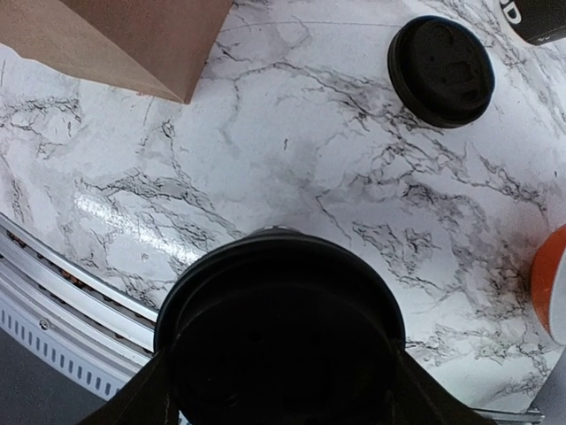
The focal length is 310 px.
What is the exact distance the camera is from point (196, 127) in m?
0.20

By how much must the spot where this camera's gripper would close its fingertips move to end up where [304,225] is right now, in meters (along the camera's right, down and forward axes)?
(0.019, -0.041, 0.115)

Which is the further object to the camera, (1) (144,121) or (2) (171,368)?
(1) (144,121)

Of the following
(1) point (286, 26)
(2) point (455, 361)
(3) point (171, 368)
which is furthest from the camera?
(2) point (455, 361)

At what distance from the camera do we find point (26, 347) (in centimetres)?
21.9

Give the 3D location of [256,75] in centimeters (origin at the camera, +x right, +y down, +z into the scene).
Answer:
(-1.3, -9.3, 19.9)

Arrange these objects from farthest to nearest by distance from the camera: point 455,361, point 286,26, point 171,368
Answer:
1. point 455,361
2. point 286,26
3. point 171,368

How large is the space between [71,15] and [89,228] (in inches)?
6.96

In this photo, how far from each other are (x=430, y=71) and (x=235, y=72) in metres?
0.14

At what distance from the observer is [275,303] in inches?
3.08

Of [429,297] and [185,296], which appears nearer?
[185,296]

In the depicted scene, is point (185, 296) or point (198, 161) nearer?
point (185, 296)

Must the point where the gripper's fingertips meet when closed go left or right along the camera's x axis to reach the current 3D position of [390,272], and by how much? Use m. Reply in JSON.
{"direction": "right", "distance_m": 0.084}

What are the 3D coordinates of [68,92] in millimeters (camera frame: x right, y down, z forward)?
(-170, -96, 197)

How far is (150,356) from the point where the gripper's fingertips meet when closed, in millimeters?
180

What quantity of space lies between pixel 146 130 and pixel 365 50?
0.17m

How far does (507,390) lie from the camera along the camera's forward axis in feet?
0.75

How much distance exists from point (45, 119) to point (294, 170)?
21.3cm

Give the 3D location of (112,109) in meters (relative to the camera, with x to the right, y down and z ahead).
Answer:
(-0.123, -0.076, 0.200)

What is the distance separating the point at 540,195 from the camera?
0.21 metres

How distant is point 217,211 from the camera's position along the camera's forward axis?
0.680ft

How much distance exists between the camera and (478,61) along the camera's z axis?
0.570 ft

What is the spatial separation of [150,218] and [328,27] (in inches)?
7.53

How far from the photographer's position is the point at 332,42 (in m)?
0.20

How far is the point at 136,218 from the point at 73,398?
8.56 inches

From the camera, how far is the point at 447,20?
17.4 cm

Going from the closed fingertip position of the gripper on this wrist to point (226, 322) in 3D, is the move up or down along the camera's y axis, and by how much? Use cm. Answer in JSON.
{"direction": "up", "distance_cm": 2.1}
